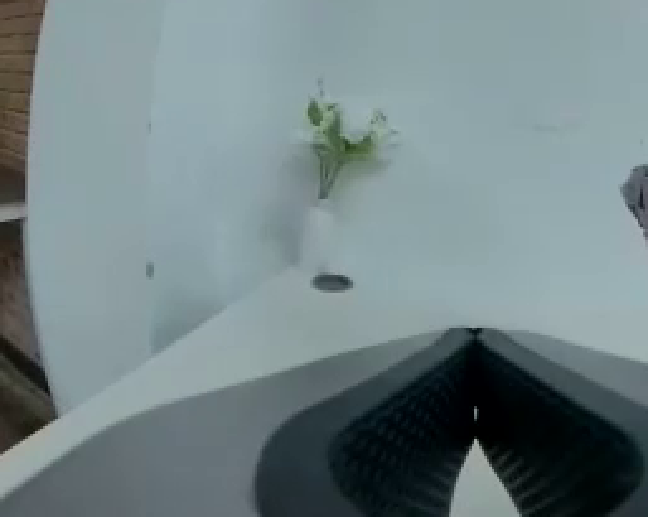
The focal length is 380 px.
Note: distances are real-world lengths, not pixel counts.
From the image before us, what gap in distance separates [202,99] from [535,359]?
0.683 m

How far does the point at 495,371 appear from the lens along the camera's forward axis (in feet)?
0.313

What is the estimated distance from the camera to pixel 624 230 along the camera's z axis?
1.624ft

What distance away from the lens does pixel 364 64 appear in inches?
23.38

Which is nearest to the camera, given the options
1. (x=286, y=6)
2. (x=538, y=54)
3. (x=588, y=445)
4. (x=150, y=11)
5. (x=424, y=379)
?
(x=588, y=445)

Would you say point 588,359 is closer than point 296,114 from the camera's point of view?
Yes

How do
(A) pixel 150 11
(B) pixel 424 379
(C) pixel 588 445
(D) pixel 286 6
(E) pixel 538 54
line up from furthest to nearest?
(D) pixel 286 6
(A) pixel 150 11
(E) pixel 538 54
(B) pixel 424 379
(C) pixel 588 445

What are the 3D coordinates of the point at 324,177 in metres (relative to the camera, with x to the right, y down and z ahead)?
(-0.003, -0.125, 0.609)

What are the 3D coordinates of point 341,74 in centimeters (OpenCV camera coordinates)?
(1.6, -31.1, 61.6)

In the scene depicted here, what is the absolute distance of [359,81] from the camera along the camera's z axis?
1.990 ft

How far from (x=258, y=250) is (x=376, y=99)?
14.50 inches

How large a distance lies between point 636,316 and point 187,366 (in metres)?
0.644

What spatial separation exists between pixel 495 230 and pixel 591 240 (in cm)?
16.5

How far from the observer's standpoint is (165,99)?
580 millimetres

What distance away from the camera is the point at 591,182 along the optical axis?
49.6 cm

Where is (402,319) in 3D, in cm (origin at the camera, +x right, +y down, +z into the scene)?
(10.3, 8.5, 53.5)

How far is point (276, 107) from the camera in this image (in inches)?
26.93

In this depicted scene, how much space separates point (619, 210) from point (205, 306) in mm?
762

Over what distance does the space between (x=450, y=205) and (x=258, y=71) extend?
433 millimetres

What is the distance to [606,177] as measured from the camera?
482mm

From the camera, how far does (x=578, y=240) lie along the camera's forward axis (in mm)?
532

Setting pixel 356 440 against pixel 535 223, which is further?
pixel 535 223

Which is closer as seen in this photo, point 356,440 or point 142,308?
point 356,440
